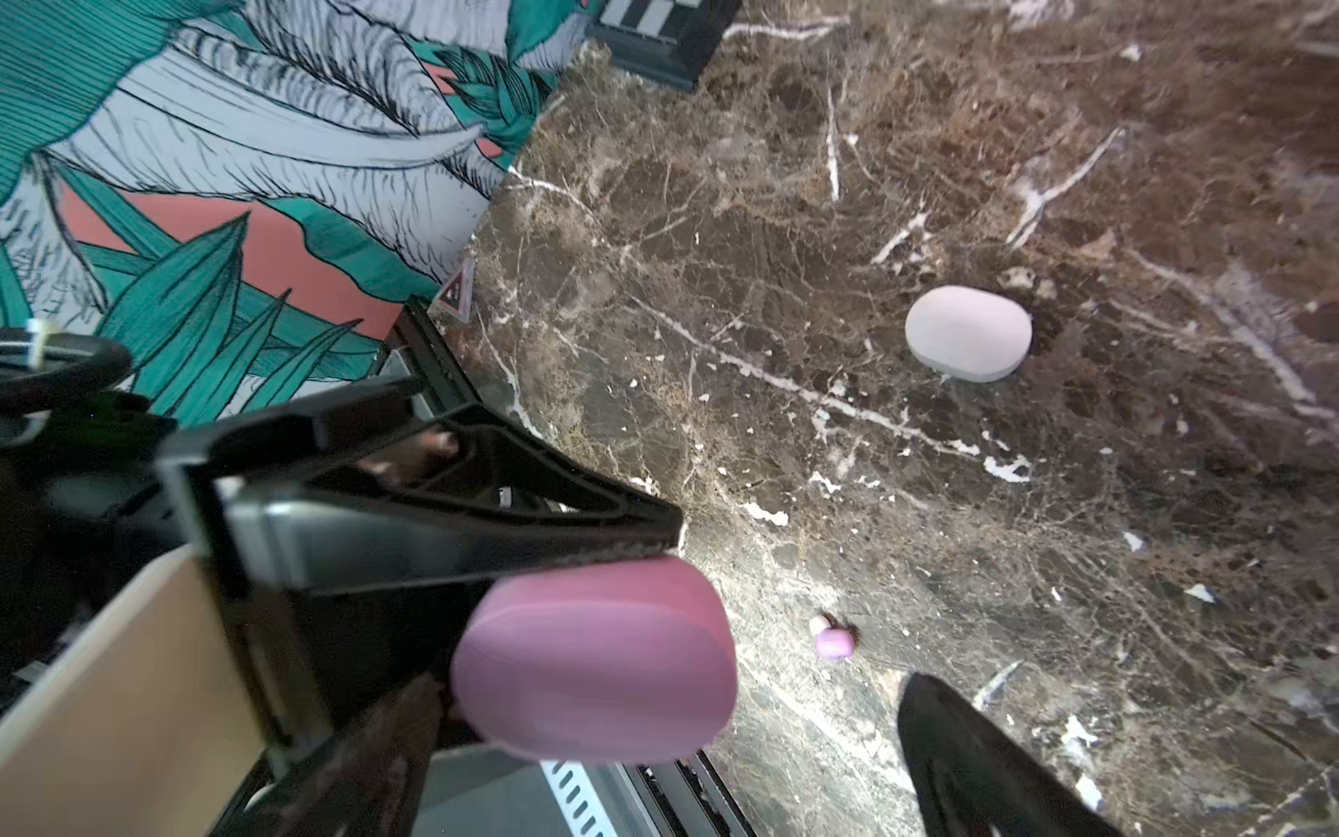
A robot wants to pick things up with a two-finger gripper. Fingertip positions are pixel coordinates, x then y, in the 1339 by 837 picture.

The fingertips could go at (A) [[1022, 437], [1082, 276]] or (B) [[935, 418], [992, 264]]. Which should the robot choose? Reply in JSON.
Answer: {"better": "B", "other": "slips"}

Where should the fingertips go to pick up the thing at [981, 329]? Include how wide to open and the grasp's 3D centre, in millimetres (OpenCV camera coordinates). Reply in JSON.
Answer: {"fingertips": [[941, 396], [986, 287]], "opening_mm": 63, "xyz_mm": [170, -49, 267]}

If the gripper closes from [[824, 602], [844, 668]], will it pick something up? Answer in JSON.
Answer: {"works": true}

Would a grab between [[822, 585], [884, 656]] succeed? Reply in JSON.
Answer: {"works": false, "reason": "slips"}

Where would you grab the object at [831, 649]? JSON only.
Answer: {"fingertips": [[807, 598], [862, 674]]}

